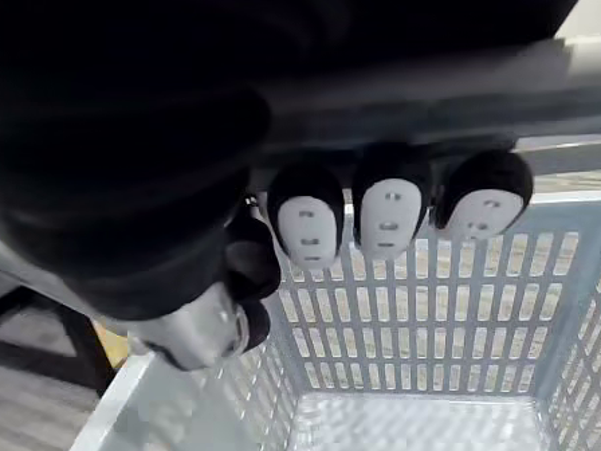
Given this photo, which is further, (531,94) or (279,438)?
(279,438)

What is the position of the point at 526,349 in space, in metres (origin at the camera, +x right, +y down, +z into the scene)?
(0.172, 0.094, 0.297)

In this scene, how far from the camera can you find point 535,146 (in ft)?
0.27

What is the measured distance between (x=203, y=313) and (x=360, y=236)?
0.04 m

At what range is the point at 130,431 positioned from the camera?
0.16 metres

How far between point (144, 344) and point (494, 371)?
312 millimetres

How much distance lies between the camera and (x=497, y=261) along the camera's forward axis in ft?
0.92

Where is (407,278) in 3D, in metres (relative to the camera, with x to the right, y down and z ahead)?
(0.082, 0.041, 0.305)

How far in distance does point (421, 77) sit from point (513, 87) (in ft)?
0.05

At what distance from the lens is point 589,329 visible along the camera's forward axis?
0.24 m

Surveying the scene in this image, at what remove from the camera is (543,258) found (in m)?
0.27

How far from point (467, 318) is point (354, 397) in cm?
12.0

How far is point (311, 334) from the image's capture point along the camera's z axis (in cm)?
35.4

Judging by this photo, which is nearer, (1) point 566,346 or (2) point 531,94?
(2) point 531,94

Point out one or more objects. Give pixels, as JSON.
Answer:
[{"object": "pale grey mesh basket", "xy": [455, 317]}]

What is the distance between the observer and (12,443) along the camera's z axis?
0.77m

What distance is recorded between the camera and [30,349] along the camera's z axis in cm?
99.4
